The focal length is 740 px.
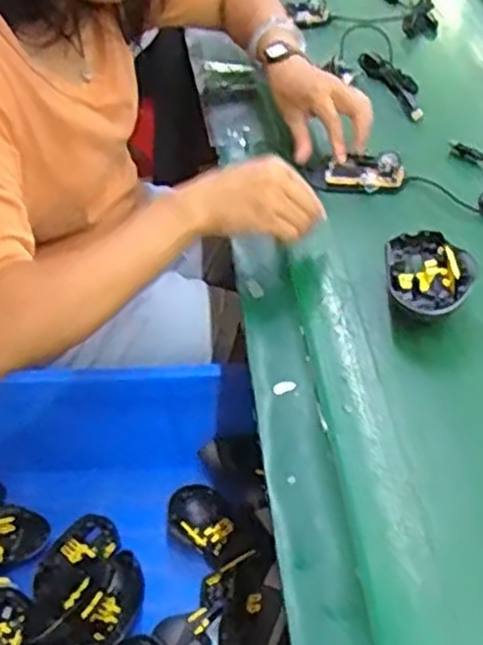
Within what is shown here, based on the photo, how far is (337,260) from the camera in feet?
2.364

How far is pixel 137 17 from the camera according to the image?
879 mm

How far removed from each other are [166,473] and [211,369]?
0.164 meters

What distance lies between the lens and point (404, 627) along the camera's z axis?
0.440 metres

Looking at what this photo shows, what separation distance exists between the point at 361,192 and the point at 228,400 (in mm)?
278

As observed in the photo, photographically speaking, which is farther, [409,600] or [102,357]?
[102,357]

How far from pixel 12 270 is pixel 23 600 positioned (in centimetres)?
38.7

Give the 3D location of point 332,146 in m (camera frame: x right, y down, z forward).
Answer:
(0.099, -0.184, 0.813)

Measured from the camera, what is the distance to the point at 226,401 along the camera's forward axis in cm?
87.2

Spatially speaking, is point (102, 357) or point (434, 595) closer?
point (434, 595)

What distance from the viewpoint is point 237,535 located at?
2.775 feet

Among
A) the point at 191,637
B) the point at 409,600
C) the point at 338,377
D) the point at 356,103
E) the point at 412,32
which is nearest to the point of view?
the point at 409,600

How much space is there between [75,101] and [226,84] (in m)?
0.280

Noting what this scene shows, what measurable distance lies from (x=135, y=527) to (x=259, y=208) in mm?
438

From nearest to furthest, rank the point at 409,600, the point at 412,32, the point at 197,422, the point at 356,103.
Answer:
the point at 409,600
the point at 356,103
the point at 197,422
the point at 412,32

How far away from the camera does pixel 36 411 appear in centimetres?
91.6

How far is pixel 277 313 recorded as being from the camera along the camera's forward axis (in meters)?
0.662

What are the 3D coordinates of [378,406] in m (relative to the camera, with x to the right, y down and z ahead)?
(0.110, 0.067, 0.582)

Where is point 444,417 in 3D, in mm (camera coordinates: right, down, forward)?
(162, 75, 574)

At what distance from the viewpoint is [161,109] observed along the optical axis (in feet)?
5.337

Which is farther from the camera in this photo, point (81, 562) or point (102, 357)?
point (102, 357)

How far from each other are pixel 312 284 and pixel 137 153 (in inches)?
41.50

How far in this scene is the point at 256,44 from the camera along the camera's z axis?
35.70 inches
